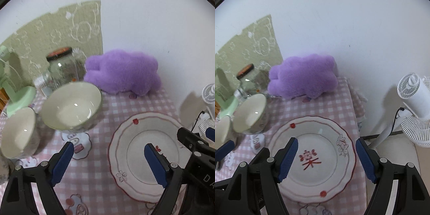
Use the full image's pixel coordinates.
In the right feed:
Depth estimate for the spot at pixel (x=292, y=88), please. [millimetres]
roughly 278 millimetres

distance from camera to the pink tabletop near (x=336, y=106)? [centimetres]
roughly 26.9 centimetres

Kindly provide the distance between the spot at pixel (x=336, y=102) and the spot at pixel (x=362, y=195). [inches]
roughly 9.4 inches

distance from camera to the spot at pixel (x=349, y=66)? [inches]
roughly 13.1 inches

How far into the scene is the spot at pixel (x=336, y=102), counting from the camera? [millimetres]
roughly 278 millimetres

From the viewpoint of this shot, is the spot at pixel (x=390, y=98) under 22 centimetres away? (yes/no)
no

